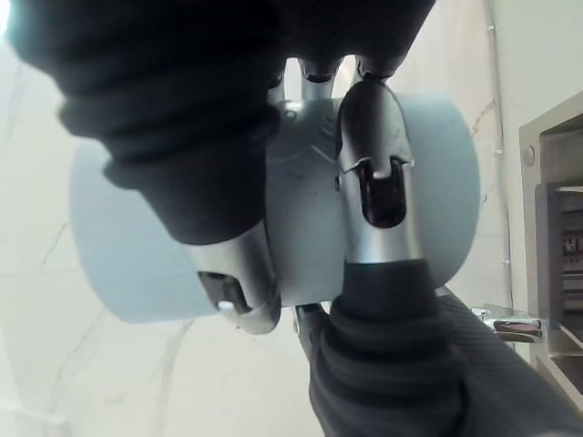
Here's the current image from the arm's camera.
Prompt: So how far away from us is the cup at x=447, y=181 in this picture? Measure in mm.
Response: 93 mm

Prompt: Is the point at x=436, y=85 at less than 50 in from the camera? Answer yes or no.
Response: yes

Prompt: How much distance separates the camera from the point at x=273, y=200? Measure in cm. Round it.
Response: 9 cm

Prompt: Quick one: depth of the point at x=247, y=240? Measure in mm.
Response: 66 mm

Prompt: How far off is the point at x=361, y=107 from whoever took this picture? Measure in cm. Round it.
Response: 8 cm

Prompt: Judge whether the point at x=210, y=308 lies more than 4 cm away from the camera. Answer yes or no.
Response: yes

